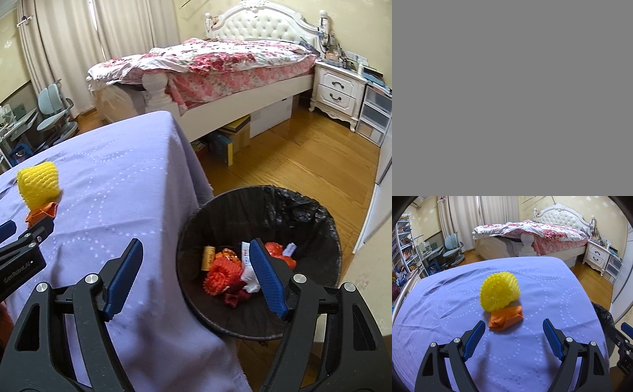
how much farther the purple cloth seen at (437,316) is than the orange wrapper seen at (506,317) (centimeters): 3
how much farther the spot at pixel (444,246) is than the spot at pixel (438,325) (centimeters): 157
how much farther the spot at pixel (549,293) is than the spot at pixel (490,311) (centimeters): 3
